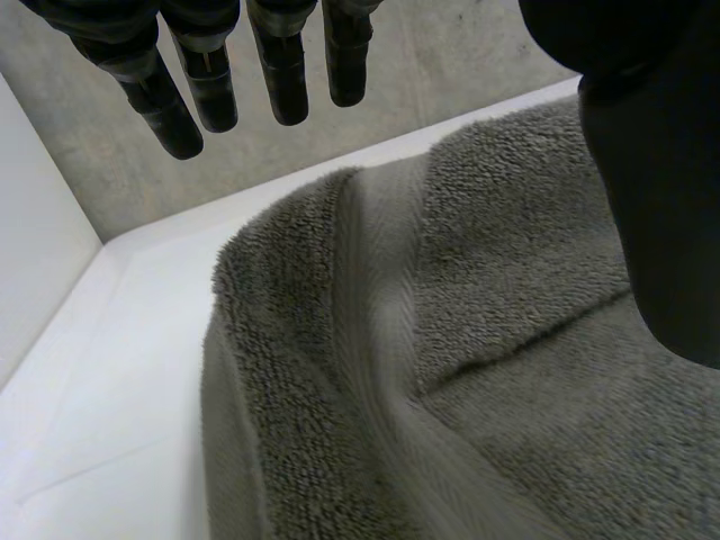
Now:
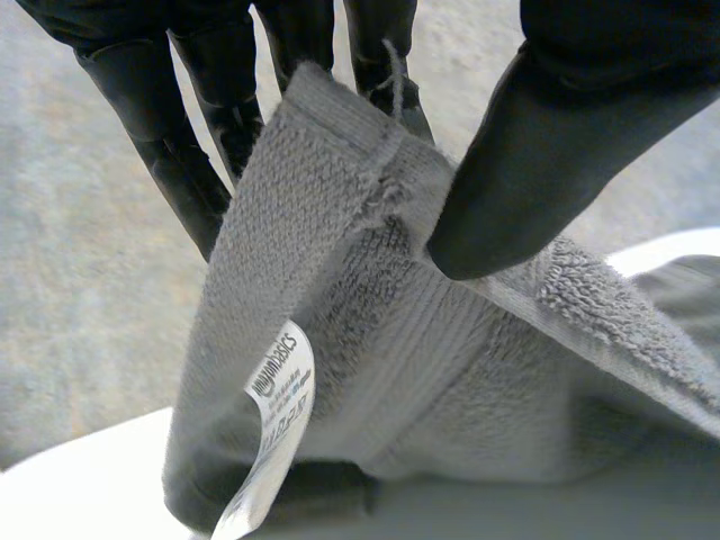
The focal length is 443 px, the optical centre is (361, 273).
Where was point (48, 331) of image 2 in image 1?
[112, 130]
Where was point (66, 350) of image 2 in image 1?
[130, 147]
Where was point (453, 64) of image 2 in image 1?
out of view
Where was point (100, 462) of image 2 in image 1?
[181, 233]
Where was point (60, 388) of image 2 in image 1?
[131, 180]
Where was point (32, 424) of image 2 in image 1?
[115, 210]
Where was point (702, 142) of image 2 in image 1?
out of view
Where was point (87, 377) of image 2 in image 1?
[151, 171]
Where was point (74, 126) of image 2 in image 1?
out of view
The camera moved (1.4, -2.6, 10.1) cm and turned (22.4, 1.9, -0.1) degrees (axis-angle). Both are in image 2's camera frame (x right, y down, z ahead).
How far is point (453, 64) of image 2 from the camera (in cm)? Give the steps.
In image 1: out of view, so can't triangulate
Depth by eye ≈ 73.5 cm
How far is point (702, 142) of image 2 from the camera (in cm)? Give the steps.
In image 1: out of view, so can't triangulate
Depth by eye ≈ 92.5 cm
